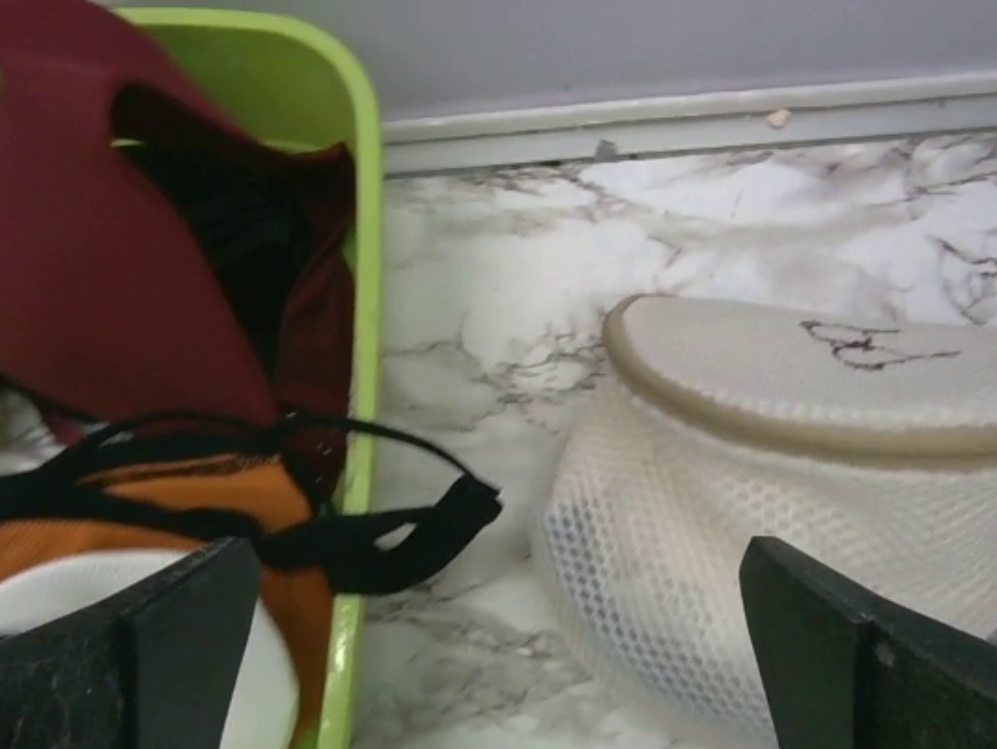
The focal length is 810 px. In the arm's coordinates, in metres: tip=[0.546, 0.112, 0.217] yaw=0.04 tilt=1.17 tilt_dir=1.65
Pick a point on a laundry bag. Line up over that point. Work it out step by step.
Laundry bag: at (878, 439)
Where the gripper would land: (552, 633)
Gap right in the image ≈ 0.094 m
Gap up in the image ≈ 0.038 m
Image right, in the arm's axes = (cos(yaw), sin(yaw)) = (cos(0.04), sin(0.04)) = (0.999, 0.040)
Image up, in the arm's axes = (-sin(yaw), cos(yaw)) = (-0.040, 0.999)
Move = gap right * image right + gap up * image up = 0.094 * (0.999, 0.040) + 0.038 * (-0.040, 0.999) = (0.092, 0.042) m
Goal = tip + move = (0.546, 0.112) + (0.092, 0.042) = (0.638, 0.154) m
Distance to move = sqrt(0.092^2 + 0.042^2) = 0.101 m
Lined up before the move (within 0.02 m)? 0.101 >= 0.02, so no
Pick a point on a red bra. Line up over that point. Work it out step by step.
Red bra: at (71, 288)
Where the gripper would land: (552, 633)
Gap right in the image ≈ -0.151 m
Gap up in the image ≈ 0.104 m
Image right, in the arm's axes = (cos(yaw), sin(yaw)) = (cos(0.04), sin(0.04)) = (0.999, 0.040)
Image up, in the arm's axes = (-sin(yaw), cos(yaw)) = (-0.040, 0.999)
Move = gap right * image right + gap up * image up = -0.151 * (0.999, 0.040) + 0.104 * (-0.040, 0.999) = (-0.155, 0.098) m
Goal = tip + move = (0.546, 0.112) + (-0.155, 0.098) = (0.391, 0.210) m
Distance to move = sqrt((-0.155)^2 + 0.098^2) = 0.183 m
Lined up before the move (within 0.02 m)? 0.183 >= 0.02, so no
